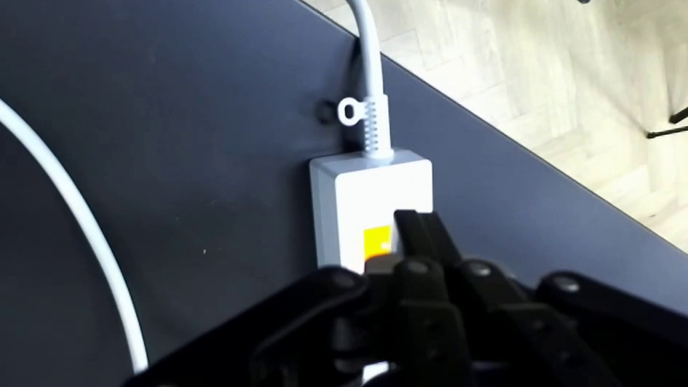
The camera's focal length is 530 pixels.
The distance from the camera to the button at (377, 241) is 251 mm.
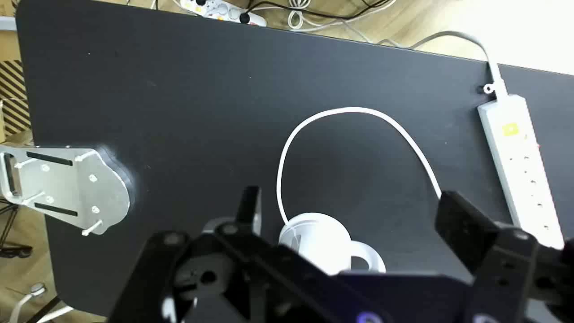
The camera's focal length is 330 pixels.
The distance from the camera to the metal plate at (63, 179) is 631 mm.
